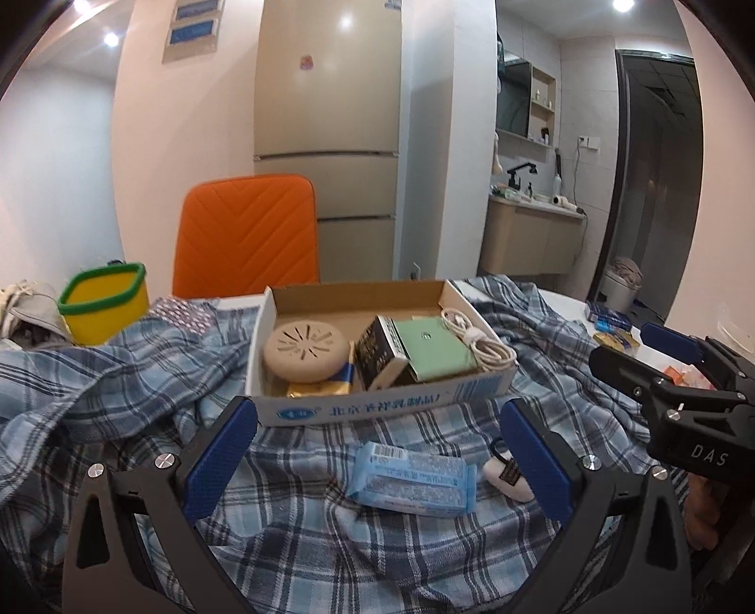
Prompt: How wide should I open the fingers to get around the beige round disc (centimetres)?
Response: ~7.8 cm

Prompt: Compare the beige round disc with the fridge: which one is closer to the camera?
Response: the beige round disc

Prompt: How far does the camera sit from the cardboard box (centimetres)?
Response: ~38.1 cm

